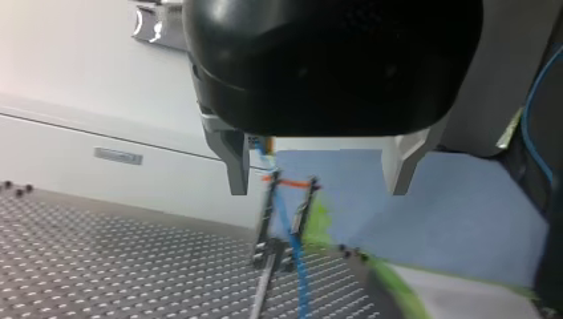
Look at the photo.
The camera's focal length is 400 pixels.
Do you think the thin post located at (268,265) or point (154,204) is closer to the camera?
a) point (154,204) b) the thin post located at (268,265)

b

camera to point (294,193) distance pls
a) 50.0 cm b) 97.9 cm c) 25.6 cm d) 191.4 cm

b

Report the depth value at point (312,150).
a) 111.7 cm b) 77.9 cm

a

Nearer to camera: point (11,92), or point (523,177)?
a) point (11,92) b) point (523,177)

b

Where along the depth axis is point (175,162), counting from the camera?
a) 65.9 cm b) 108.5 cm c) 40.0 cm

b

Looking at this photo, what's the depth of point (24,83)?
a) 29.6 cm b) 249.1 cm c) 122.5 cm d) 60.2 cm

c

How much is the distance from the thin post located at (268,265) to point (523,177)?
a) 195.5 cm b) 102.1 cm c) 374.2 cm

b

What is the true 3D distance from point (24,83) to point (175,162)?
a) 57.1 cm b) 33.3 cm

a

